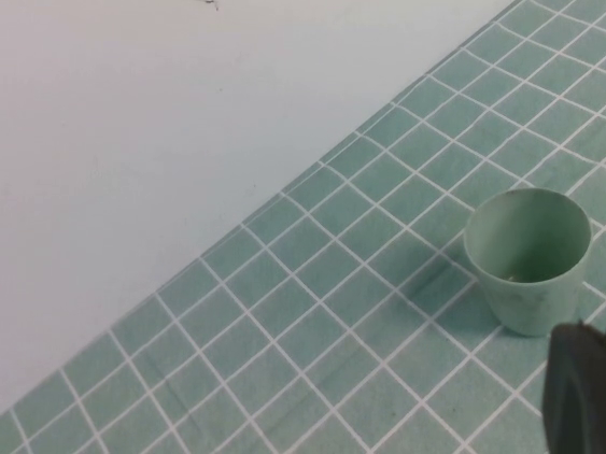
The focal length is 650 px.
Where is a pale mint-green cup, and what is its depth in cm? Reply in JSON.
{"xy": [527, 238], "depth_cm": 45.8}
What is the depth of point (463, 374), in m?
0.454
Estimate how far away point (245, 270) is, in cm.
57.0
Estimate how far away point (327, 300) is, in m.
0.526
